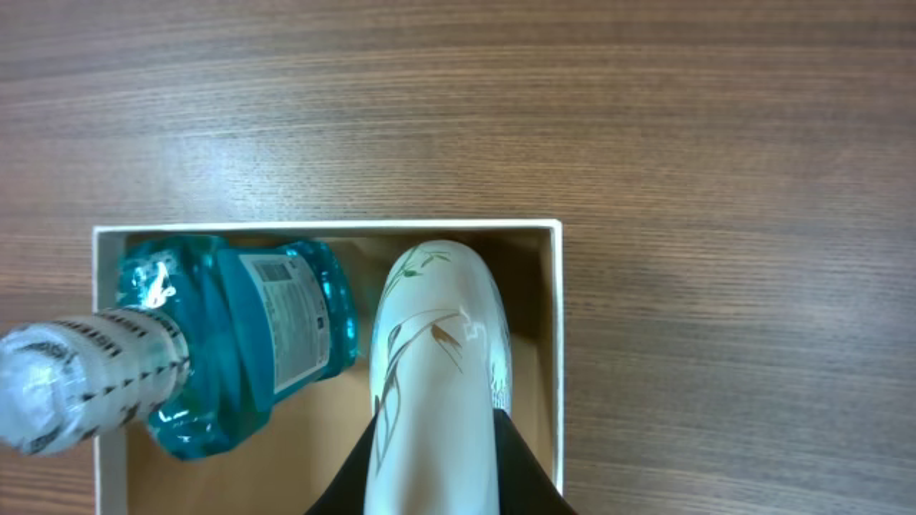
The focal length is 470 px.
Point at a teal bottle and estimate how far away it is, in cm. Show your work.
Pixel: (255, 302)
Edges: (219, 237), (265, 422)
Size in the image = sqrt((265 - 219)^2 + (422 - 237)^2) = 191 px
Real size ≈ 7.1 cm
Distance = focal length * real size / size in the image = 470 * 7.1 / 191 = 17.5 cm
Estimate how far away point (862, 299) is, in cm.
24.3
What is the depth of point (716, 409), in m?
0.252
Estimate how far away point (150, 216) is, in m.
0.292
